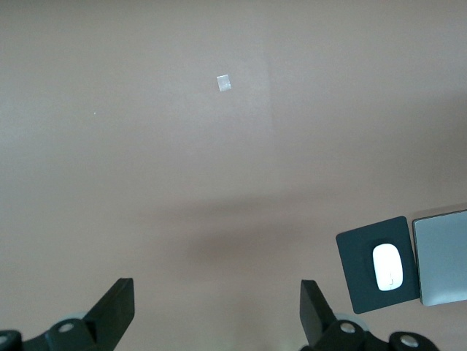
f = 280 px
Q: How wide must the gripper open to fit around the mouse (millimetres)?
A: Looks like 58 millimetres.
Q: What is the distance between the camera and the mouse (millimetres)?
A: The depth is 624 millimetres.
